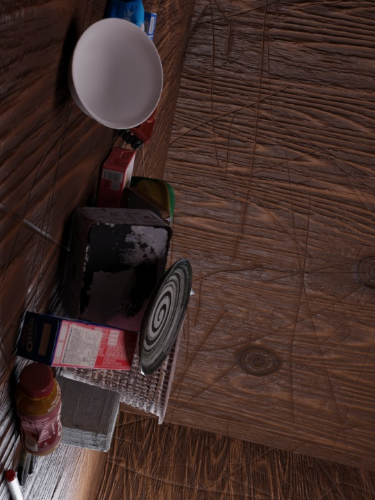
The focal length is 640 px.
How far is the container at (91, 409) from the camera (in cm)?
106.4
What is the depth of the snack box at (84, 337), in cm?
81.8
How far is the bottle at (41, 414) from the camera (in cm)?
80.8
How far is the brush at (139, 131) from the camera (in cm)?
119.5
